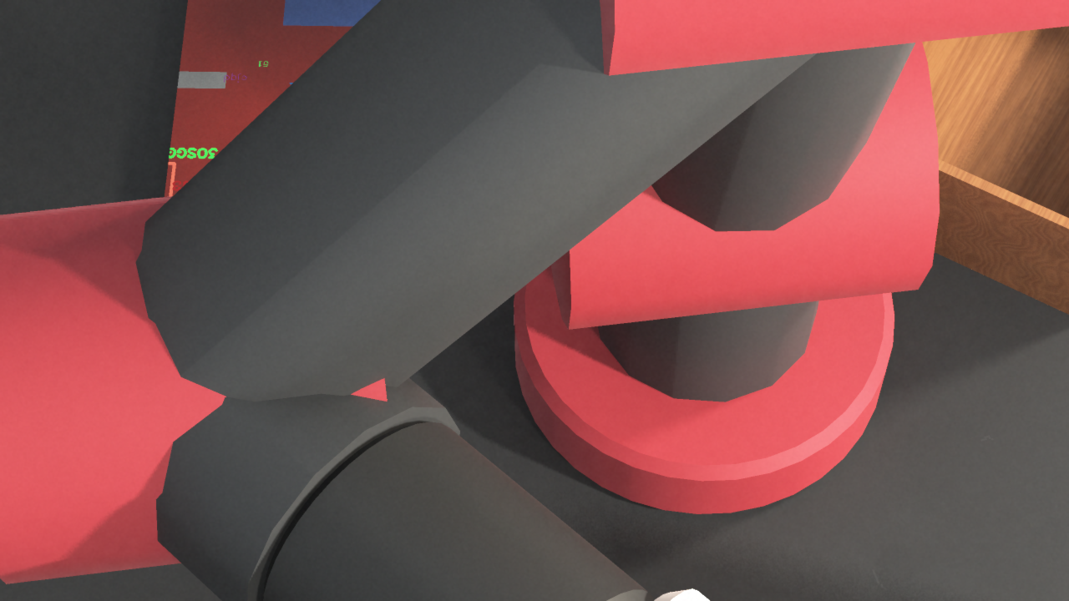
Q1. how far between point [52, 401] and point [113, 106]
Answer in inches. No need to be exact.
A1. 13

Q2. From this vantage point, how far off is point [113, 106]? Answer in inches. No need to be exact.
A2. 35

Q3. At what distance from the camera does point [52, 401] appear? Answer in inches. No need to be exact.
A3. 23

